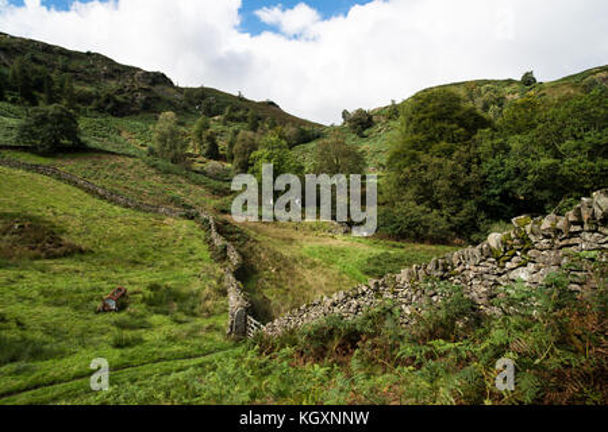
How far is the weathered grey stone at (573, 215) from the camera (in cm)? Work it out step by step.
Opposite edges: (578, 203), (578, 224)
Actual size: about 32.2 cm
Size in pixels = 224 - 203 = 21 px
Focal length: about 260 px
Depth = focal length * actual size / size in pixels = 260 * 32.2 / 21 = 398.7 cm
